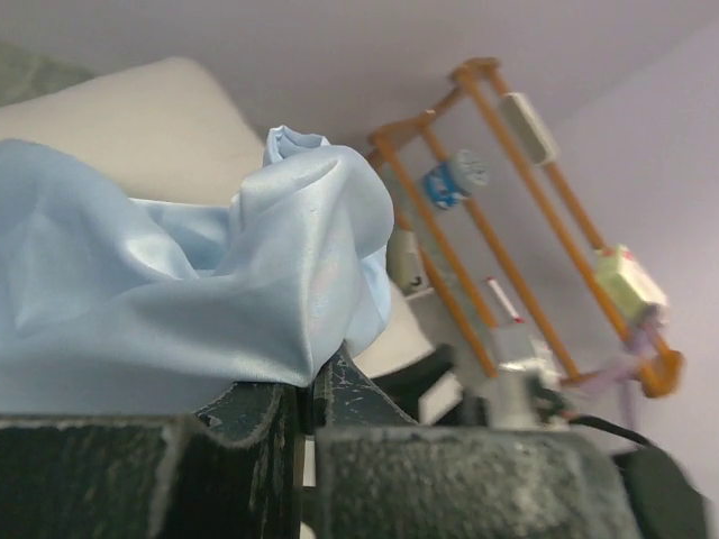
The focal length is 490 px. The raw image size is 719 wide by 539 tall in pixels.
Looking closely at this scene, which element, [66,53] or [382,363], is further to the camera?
[66,53]

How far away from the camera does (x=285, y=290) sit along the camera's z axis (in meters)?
0.099

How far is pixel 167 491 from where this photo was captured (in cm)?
3.0

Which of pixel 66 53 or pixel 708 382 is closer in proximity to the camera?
pixel 66 53

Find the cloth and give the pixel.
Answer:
(142, 281)

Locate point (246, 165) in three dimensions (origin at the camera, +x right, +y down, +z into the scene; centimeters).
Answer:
(-11.6, -10.6, 49.2)

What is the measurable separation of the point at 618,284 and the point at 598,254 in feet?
0.171

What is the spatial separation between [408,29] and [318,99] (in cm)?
17.1

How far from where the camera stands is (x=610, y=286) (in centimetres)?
62.3

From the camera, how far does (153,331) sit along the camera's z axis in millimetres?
107

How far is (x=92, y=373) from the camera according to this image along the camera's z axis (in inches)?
4.46

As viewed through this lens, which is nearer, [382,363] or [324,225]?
[324,225]

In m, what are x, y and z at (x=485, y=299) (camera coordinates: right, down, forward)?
(0.185, 0.044, 0.723)

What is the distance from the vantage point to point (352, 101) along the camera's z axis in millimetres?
781

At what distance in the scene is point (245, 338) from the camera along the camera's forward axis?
10.2 centimetres

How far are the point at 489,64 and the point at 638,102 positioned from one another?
32.6cm

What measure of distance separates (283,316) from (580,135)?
932 mm

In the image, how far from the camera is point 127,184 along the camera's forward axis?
0.408 meters
